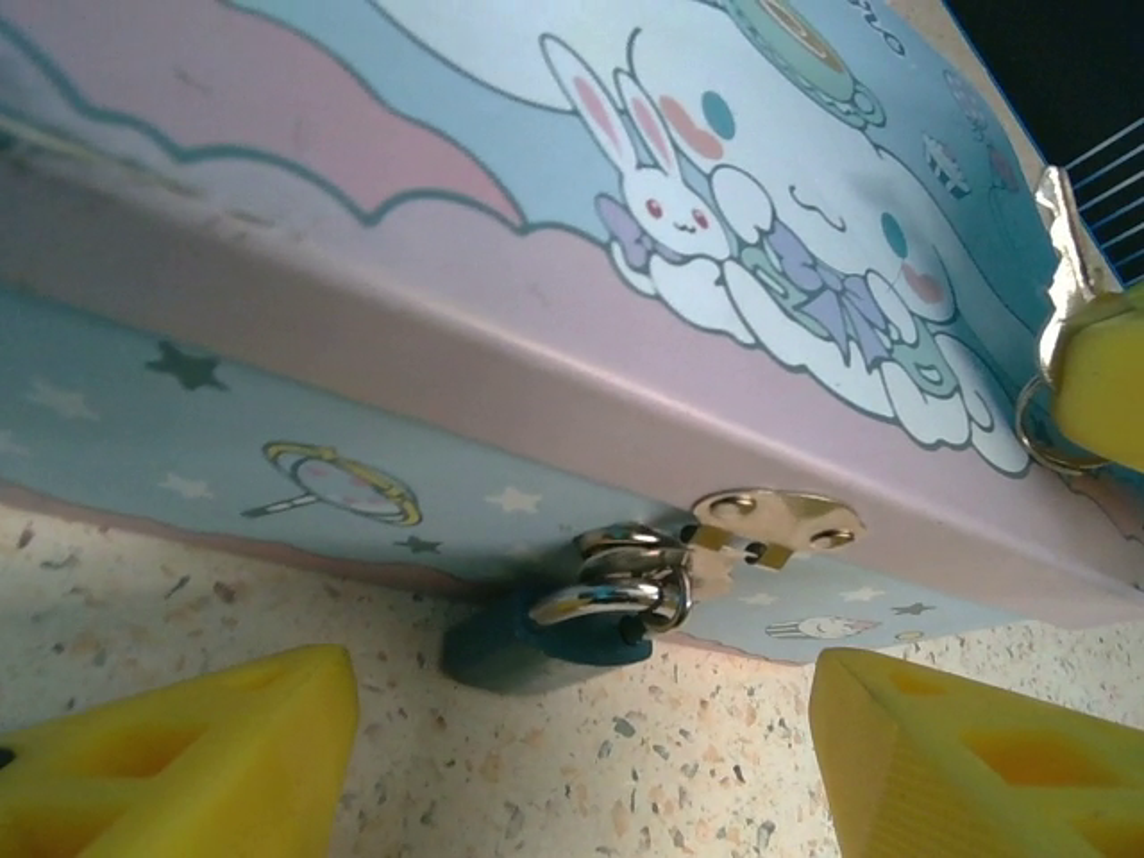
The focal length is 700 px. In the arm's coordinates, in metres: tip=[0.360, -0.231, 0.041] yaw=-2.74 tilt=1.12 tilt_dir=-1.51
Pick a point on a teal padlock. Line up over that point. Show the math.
Teal padlock: pixel (533, 644)
Going straight down, the gripper lands at: (522, 701)
Offset right in the image ~ -0.004 m
Offset up in the image ~ 0.006 m
Image right, in the arm's axes = (cos(yaw), sin(yaw)) = (cos(-2.74), sin(-2.74)) = (-0.920, -0.391)
Image up, in the arm's axes = (-sin(yaw), cos(yaw)) = (0.391, -0.920)
Move = offset right * image right + offset up * image up = -0.004 * (-0.920, -0.391) + 0.006 * (0.391, -0.920) = (0.006, -0.004) m
New position = tip + move = (0.360, -0.231) + (0.006, -0.004) = (0.366, -0.235) m
Length of the move = sqrt(0.006**2 + (-0.004)**2) = 0.007 m
Already lined up (within 0.02 m)? 0.007 < 0.02, so yes
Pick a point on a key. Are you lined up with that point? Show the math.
Key: pixel (1069, 251)
Going straight down, the gripper lands at: (522, 701)
Offset right in the image ~ 0.031 m
Offset up in the image ~ 0.045 m
Image right, in the arm's axes = (cos(yaw), sin(yaw)) = (cos(-2.74), sin(-2.74)) = (-0.920, -0.391)
Image up, in the arm's axes = (-sin(yaw), cos(yaw)) = (0.391, -0.920)
Move = offset right * image right + offset up * image up = 0.031 * (-0.920, -0.391) + 0.045 * (0.391, -0.920) = (-0.011, -0.054) m
New position = tip + move = (0.360, -0.231) + (-0.011, -0.054) = (0.349, -0.285) m
Length of the move = sqrt((-0.011)**2 + (-0.054)**2) = 0.055 m
Lined up (within 0.02 m)? 0.055 >= 0.02, so no
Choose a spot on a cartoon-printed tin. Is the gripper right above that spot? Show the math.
Cartoon-printed tin: pixel (537, 233)
Going straight down, the gripper lands at: (522, 701)
Offset right in the image ~ -0.034 m, ignoring height (the point only appears right of the landing spot because of the viewpoint)
Offset up in the image ~ 0.027 m
Image right, in the arm's axes = (cos(yaw), sin(yaw)) = (cos(-2.74), sin(-2.74)) = (-0.920, -0.391)
Image up, in the arm's axes = (-sin(yaw), cos(yaw)) = (0.391, -0.920)
Move = offset right * image right + offset up * image up = -0.034 * (-0.920, -0.391) + 0.027 * (0.391, -0.920) = (0.042, -0.012) m
New position = tip + move = (0.360, -0.231) + (0.042, -0.012) = (0.402, -0.243) m
Length of the move = sqrt(0.042**2 + (-0.012)**2) = 0.044 m
Lined up (within 0.02 m)? 0.044 >= 0.02, so no
